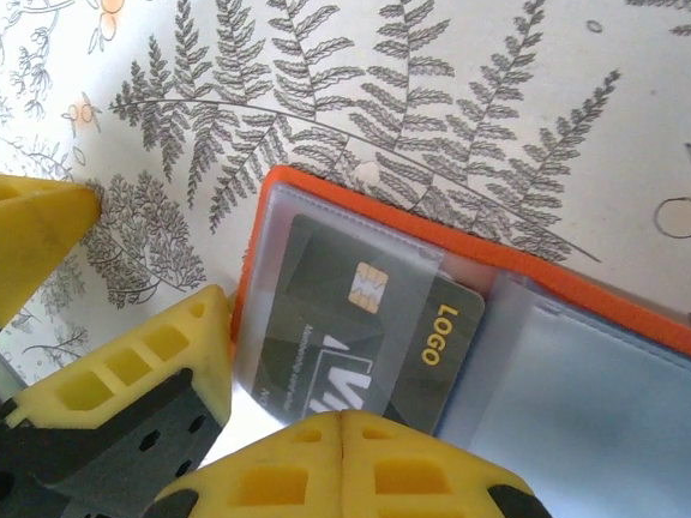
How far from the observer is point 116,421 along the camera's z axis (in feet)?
0.342

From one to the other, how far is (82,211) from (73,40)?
6.5 centimetres

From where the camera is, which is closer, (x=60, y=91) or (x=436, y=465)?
(x=436, y=465)

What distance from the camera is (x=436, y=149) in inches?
4.41

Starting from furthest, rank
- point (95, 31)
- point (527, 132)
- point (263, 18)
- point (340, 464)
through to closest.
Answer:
point (95, 31) > point (263, 18) > point (527, 132) > point (340, 464)

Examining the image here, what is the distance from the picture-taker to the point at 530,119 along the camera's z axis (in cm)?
10.1

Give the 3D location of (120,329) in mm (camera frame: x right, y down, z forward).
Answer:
(-92, 29, 189)

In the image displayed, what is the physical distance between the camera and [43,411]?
102mm

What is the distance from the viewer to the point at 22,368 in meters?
0.239

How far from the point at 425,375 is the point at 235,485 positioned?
5.9 centimetres

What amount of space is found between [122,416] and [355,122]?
9.0cm

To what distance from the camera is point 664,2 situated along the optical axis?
0.086m

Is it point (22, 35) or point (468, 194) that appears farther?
point (22, 35)

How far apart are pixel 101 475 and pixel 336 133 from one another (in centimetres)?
9.9

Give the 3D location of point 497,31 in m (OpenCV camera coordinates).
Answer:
(0.033, -0.049, 0.101)

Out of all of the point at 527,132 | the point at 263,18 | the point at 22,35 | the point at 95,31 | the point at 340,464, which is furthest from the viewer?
the point at 22,35

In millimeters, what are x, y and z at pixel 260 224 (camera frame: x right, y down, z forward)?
(-25, -10, 137)

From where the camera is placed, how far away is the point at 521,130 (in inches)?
4.01

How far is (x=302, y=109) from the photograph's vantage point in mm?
128

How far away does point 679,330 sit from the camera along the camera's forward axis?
0.299 ft

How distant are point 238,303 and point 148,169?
61 mm

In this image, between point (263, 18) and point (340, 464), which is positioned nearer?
point (340, 464)

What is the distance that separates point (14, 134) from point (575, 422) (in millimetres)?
242
